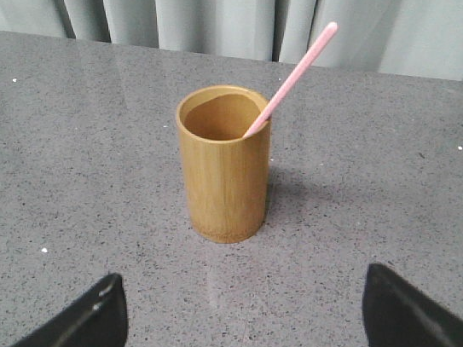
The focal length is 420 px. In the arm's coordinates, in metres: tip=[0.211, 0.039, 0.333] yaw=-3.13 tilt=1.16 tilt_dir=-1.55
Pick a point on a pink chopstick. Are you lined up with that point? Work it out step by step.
Pink chopstick: at (331, 29)
Where the gripper would land if lowered straight down: below the picture
Offset right in the picture ≈ 0.055 m
Offset up in the picture ≈ 0.206 m
Picture right, in the arm's axes = (cos(yaw), sin(yaw)) = (cos(-3.13), sin(-3.13)) = (-1.000, -0.012)
Picture up, in the arm's axes = (-sin(yaw), cos(yaw)) = (0.012, -1.000)
Move = offset right · picture right + offset up · picture up = 0.055 · (-1.000, -0.012) + 0.206 · (0.012, -1.000) = (-0.053, -0.207) m
New position = tip + move = (0.211, 0.039) + (-0.053, -0.207) = (0.158, -0.168) m
Length of the move = √((-0.053)² + (-0.207)²) = 0.214 m
Lined up (within 0.02 m)? 0.214 ≥ 0.02, so no
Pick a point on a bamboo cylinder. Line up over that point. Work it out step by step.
Bamboo cylinder: at (224, 165)
Where the gripper would land if lowered straight down: below the picture
Offset right in the picture ≈ -0.021 m
Offset up in the picture ≈ 0.189 m
Picture right, in the arm's axes = (cos(yaw), sin(yaw)) = (cos(-3.13), sin(-3.13)) = (-1.000, -0.012)
Picture up, in the arm's axes = (-sin(yaw), cos(yaw)) = (0.012, -1.000)
Move = offset right · picture right + offset up · picture up = -0.021 · (-1.000, -0.012) + 0.189 · (0.012, -1.000) = (0.023, -0.189) m
New position = tip + move = (0.211, 0.039) + (0.023, -0.189) = (0.234, -0.150) m
Length of the move = √(0.023² + (-0.189)²) = 0.190 m
Lined up before moving (within 0.02 m)? 0.190 ≥ 0.02, so no
